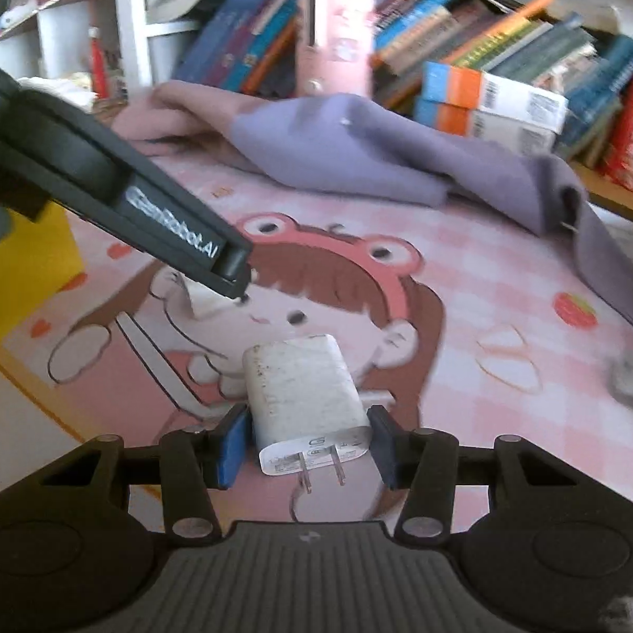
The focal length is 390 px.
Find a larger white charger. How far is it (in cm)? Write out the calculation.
Pixel: (309, 417)
Edge pixels: (254, 424), (361, 403)
Apparent size = sqrt((361 - 254)^2 + (424 - 403)^2) = 109 px
Actual size ≈ 3.7 cm
Depth = focal length * actual size / apparent size = 390 * 3.7 / 109 = 13.2 cm
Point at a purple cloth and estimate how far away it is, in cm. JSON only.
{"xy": [336, 143], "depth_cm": 30.1}
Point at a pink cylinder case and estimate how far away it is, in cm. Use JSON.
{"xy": [336, 8], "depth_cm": 29.1}
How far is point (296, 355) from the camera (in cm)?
14.7
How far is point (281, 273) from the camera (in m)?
0.244
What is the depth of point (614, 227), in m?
0.279
